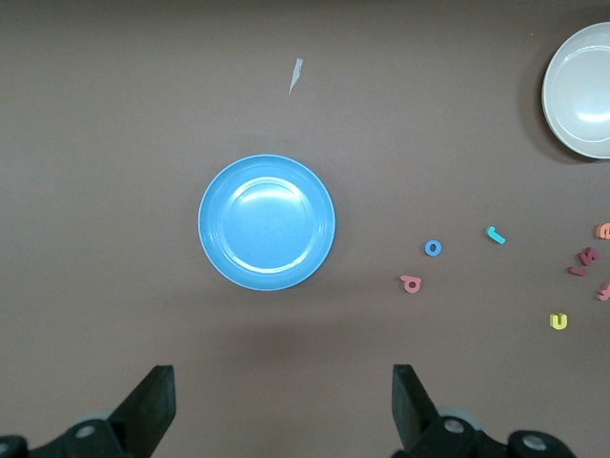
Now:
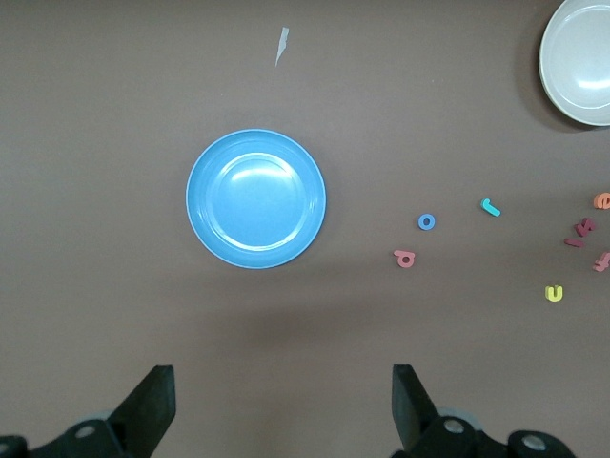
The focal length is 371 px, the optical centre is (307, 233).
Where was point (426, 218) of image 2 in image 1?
[432, 244]
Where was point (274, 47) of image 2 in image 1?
[288, 76]
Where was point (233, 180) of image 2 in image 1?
[245, 203]
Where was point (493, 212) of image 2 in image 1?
[498, 239]
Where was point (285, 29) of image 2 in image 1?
[299, 60]
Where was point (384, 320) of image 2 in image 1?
[390, 344]
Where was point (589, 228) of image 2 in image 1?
[592, 257]
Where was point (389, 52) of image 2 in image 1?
[398, 84]
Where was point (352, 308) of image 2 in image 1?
[358, 332]
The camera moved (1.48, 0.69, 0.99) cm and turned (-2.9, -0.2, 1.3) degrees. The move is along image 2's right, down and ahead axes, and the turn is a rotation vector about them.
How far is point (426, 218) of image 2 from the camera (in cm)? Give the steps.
Match in image 1: (432, 244)
Lens distortion: small
Corrected for the turn = (432, 244) rotated by (2.9, 0.2, -1.3) degrees = (433, 222)
Parallax in x = 433 - 426 = 7 px, too small to triangulate
Estimated depth: about 55.8 cm
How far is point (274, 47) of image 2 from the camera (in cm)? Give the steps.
Match in image 1: (288, 76)
Lens distortion: small
Corrected for the turn = (288, 76) rotated by (2.9, 0.2, -1.3) degrees = (285, 54)
Parallax in x = 285 - 274 = 11 px
Pixels from centre = 285 - 307 = -22 px
Depth = (focal length * move right - pixels from centre * move ahead) / parallax = (371 * 1.48 - (-22) * 0.99) / 11 = (549.08 - (-21.78)) / 11 = 570.86 / 11 = 51.9 cm
